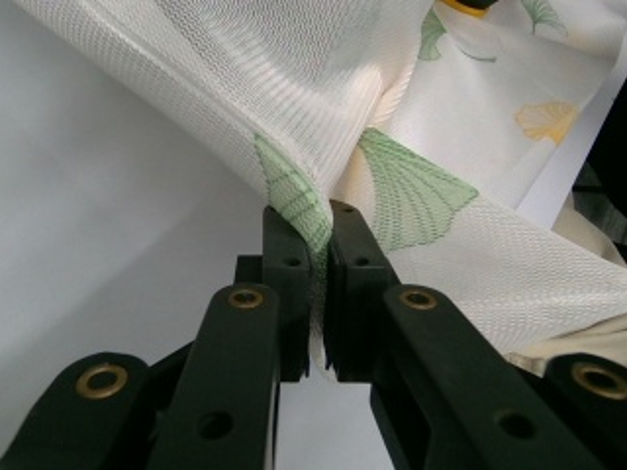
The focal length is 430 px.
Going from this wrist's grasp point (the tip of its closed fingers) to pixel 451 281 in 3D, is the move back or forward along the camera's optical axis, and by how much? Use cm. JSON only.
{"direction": "forward", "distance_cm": 2.3}

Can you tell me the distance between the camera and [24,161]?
11.2 centimetres

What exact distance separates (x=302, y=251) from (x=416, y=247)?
58 mm

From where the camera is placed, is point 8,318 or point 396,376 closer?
point 396,376

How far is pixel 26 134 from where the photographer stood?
0.373ft

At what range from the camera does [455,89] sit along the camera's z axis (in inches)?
7.81

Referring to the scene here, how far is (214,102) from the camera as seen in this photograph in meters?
0.093

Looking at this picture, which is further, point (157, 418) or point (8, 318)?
point (8, 318)

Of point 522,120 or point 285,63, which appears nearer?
point 285,63

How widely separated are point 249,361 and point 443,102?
168mm

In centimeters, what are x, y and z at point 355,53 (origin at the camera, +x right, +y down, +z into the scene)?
(1.3, -5.9, 14.0)

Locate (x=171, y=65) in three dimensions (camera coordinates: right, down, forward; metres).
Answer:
(-0.031, -0.037, 0.091)

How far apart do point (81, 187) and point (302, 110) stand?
0.067 metres

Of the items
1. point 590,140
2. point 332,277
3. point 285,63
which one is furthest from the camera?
point 590,140

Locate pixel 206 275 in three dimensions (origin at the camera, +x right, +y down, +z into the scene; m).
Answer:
(-0.033, 0.012, 0.128)

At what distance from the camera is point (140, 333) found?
0.375ft

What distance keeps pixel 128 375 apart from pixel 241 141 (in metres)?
0.056

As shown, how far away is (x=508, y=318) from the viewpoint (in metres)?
0.132

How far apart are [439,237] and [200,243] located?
73 millimetres

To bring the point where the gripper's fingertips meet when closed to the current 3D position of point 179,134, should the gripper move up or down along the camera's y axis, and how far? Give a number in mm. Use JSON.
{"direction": "up", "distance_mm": 35}

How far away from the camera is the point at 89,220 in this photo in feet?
0.380

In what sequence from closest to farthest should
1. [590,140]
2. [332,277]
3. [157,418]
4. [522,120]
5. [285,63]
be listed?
1. [157,418]
2. [332,277]
3. [285,63]
4. [522,120]
5. [590,140]

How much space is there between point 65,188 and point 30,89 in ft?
0.106

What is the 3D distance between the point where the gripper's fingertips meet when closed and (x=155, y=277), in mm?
49

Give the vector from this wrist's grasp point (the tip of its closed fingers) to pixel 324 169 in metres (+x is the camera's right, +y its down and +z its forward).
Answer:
(0.002, -0.021, 0.009)

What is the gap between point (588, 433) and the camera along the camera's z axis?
56mm

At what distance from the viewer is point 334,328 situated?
0.278 ft
